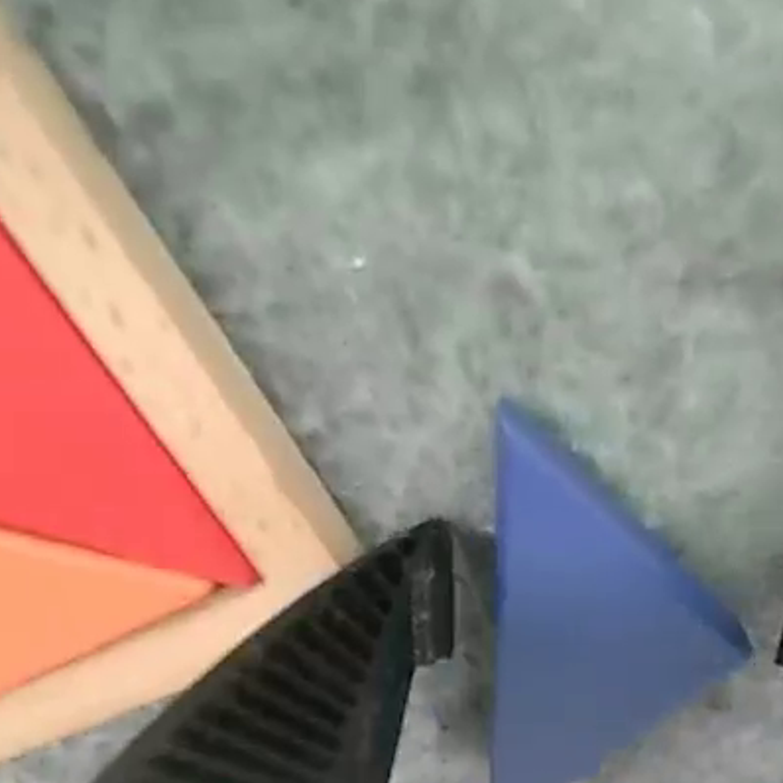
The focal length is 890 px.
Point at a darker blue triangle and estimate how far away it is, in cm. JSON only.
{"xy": [591, 618], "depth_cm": 12.1}
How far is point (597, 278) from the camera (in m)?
0.111
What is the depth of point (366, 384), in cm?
11.5
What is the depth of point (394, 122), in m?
0.103
